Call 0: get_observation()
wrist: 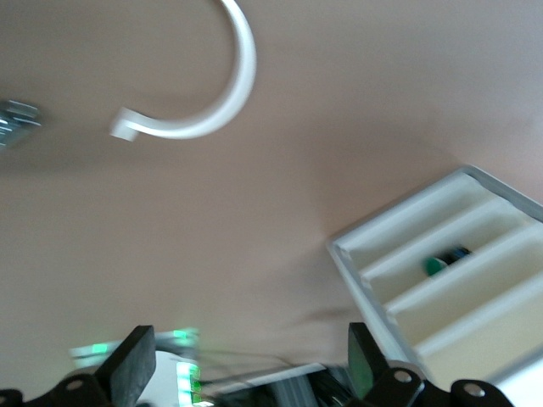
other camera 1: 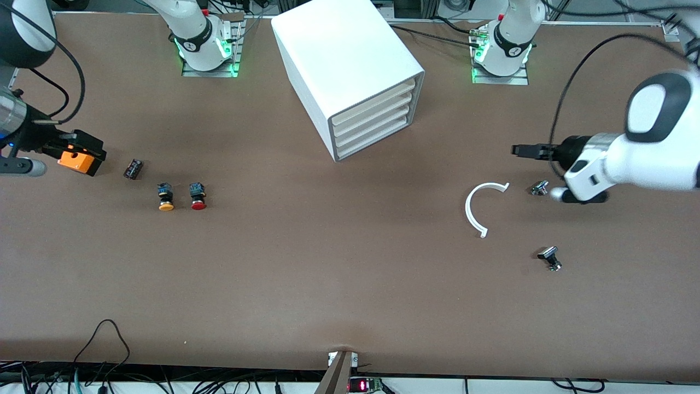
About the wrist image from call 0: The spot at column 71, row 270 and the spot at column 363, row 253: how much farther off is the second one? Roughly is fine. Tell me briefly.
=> Roughly 114 mm farther from the camera.
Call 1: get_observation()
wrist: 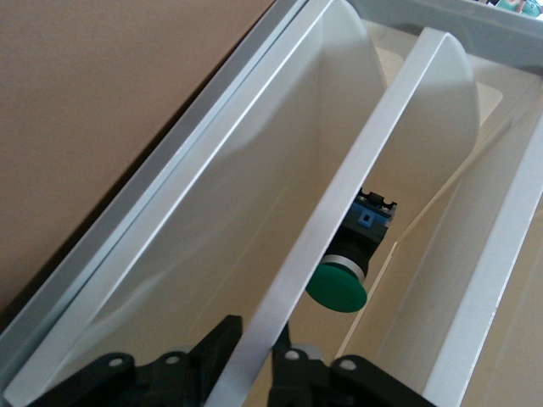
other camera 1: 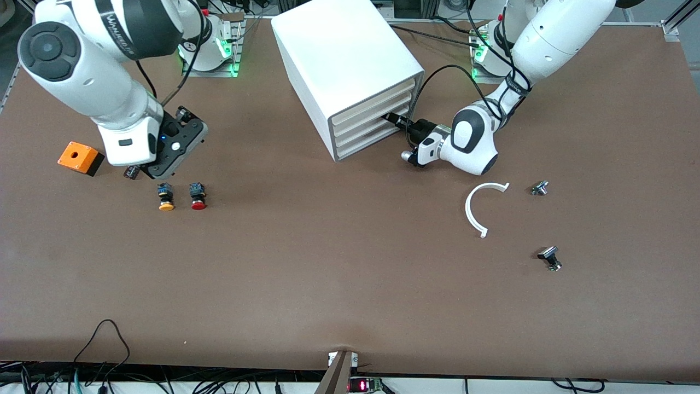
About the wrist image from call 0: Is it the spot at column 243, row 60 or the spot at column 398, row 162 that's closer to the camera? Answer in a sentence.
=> The spot at column 243, row 60 is the nearer one.
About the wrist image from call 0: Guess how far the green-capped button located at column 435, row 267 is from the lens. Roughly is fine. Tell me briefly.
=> 520 mm or so.
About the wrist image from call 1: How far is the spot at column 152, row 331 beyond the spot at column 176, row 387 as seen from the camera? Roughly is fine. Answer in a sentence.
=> The spot at column 152, row 331 is farther by 94 mm.
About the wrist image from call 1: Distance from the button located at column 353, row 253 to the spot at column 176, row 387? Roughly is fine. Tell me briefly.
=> Estimated: 130 mm.
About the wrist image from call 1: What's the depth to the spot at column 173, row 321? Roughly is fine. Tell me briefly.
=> Around 208 mm.
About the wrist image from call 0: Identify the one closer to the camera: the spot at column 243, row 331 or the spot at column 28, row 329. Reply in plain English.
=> The spot at column 28, row 329, by the look of it.
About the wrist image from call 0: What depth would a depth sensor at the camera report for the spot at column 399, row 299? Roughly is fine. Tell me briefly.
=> Depth: 462 mm.
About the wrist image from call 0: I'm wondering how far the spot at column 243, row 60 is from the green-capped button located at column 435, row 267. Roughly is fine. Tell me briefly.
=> Estimated: 422 mm.
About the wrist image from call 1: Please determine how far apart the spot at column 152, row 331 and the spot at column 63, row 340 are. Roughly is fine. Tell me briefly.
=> Approximately 71 mm.
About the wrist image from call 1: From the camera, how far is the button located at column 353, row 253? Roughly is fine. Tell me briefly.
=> Estimated at 197 mm.
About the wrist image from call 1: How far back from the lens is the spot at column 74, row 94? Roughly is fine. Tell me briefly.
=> About 110 mm from the camera.
